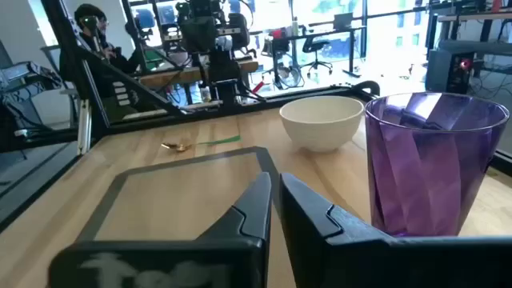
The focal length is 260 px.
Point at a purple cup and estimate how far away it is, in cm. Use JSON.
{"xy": [434, 167], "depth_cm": 17.0}
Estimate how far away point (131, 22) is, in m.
1.56
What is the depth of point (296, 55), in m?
4.14
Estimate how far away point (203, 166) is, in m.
0.49
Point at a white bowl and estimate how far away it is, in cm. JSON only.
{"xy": [334, 110], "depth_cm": 55.8}
